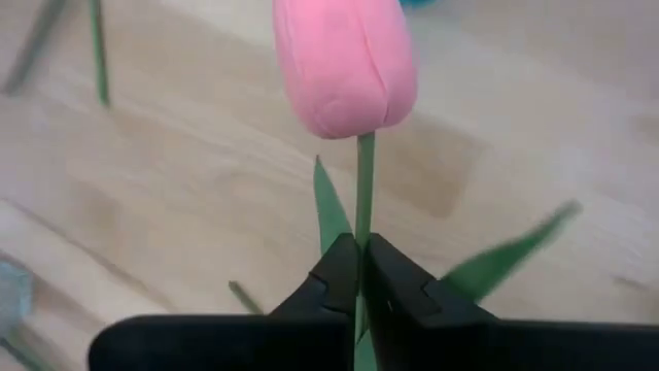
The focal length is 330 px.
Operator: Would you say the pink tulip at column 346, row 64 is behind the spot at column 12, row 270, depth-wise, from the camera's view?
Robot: nope
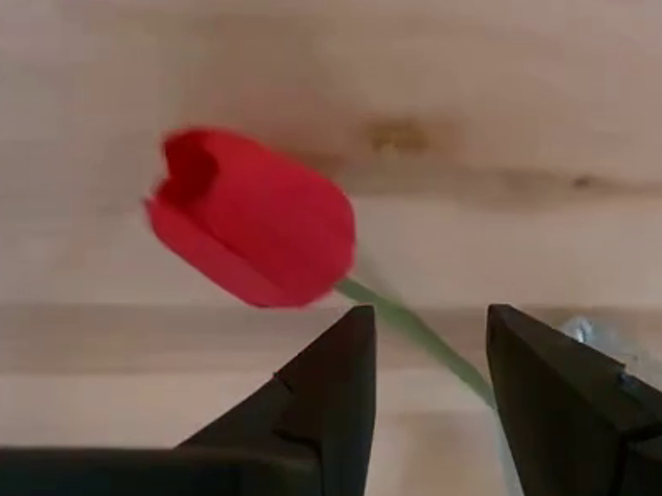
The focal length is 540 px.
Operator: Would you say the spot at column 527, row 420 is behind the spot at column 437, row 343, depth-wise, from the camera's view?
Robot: nope
